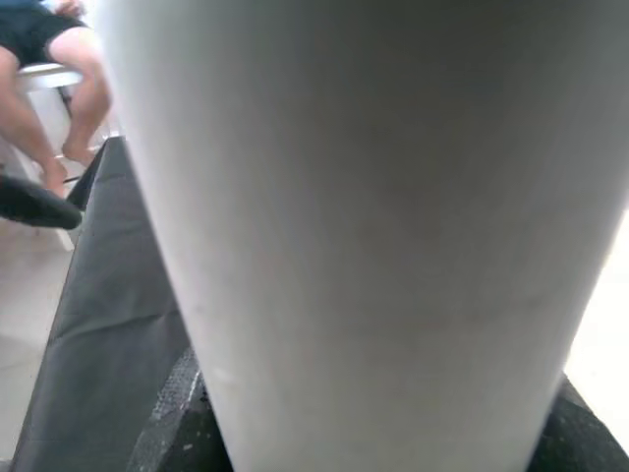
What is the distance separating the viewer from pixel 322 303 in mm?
47

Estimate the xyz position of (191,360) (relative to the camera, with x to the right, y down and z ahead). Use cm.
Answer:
(-2.1, 2.2, 6.9)

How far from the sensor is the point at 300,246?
4.4 centimetres

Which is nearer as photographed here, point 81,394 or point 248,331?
point 248,331

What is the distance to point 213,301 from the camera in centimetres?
5.3

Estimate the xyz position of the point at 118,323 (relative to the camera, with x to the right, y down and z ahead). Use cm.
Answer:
(-11.9, 5.6, 24.1)

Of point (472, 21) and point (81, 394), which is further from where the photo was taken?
point (81, 394)

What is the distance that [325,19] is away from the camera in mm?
35

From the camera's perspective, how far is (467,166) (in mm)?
39

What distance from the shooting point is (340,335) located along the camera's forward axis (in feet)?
0.159

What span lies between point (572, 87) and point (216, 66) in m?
0.034

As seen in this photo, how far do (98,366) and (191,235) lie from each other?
0.681ft

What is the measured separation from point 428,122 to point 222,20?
2.1cm

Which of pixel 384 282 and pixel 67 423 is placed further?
pixel 67 423

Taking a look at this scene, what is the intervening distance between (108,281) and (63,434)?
0.107m

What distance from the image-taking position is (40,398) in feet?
0.655

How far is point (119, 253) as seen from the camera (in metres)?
0.293

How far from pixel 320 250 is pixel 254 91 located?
18 millimetres

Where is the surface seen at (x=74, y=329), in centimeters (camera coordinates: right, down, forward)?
(-14.4, 5.9, 23.7)

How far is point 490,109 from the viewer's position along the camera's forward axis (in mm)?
37
